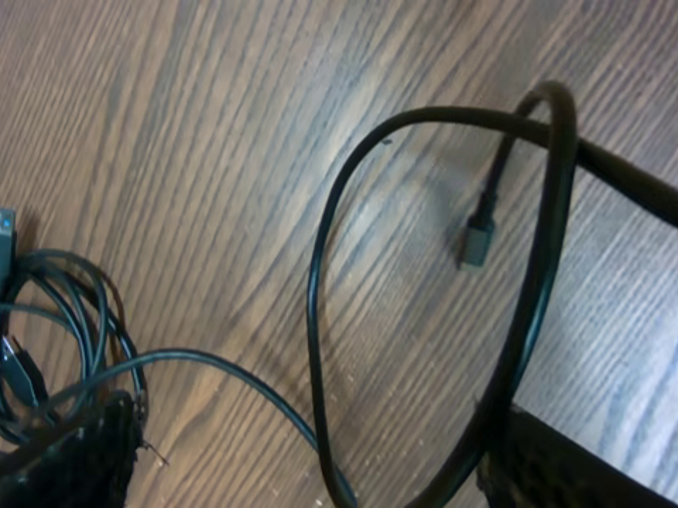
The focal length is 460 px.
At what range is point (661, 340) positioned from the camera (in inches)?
7.51

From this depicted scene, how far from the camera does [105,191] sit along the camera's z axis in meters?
0.241

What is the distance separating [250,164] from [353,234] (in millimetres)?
62

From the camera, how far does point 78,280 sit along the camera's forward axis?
24.6 centimetres

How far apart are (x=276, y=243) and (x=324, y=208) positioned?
2.9 centimetres

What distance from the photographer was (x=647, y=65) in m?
0.189

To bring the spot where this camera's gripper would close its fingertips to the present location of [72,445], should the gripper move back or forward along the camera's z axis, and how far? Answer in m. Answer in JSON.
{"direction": "back", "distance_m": 0.025}

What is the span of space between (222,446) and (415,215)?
0.151 m

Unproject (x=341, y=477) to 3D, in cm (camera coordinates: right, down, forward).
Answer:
(0.1, 10.6, 21.7)

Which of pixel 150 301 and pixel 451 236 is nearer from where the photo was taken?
pixel 451 236

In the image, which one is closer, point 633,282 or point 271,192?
point 633,282

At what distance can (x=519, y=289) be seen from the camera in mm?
201

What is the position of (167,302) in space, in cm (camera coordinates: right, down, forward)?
(-9.0, 2.6, 23.6)

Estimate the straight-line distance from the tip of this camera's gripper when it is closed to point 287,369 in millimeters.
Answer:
132

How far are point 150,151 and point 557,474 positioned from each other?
0.748 feet

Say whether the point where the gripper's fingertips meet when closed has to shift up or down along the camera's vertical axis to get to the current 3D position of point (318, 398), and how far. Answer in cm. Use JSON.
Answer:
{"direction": "down", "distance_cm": 3.5}

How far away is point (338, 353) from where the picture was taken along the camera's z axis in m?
0.218

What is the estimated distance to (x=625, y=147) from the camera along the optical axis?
0.191 m

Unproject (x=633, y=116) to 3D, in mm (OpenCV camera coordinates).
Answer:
(118, -55, 190)

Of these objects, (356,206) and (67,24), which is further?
(67,24)

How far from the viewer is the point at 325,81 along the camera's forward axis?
215 mm

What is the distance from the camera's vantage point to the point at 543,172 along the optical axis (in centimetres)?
19.8

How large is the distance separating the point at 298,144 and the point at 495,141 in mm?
88

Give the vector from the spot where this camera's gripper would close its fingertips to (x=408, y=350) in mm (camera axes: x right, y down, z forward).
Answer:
(38, 10, 116)

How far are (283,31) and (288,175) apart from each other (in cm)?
6.9
